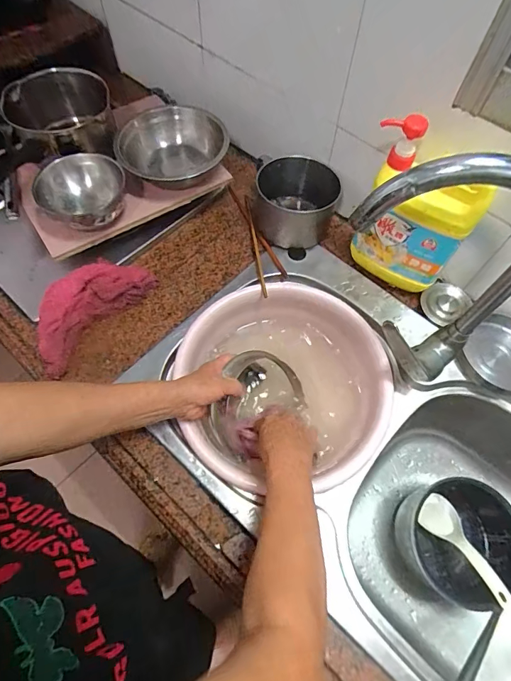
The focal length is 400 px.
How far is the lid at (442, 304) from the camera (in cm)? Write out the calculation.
Edge pixels: (425, 316), (460, 288)
True size ≈ 7.5 cm
Size in pixels = √((460 − 425)² + (316 − 288)²) = 45 px
Distance = focal length × true size ÷ size in pixels = 400 × 7.5 ÷ 45 = 66.7 cm
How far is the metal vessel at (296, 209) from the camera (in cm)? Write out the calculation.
Edge pixels: (296, 155), (296, 250)
True size ≈ 16.6 cm
Size in pixels = 250 − 155 = 95 px
Distance = focal length × true size ÷ size in pixels = 400 × 16.6 ÷ 95 = 69.9 cm
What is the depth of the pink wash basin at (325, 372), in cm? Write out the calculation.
Edge pixels: (172, 376), (392, 376)
True size ≈ 34.9 cm
Size in pixels = 392 − 172 = 220 px
Distance = focal length × true size ÷ size in pixels = 400 × 34.9 ÷ 220 = 63.5 cm
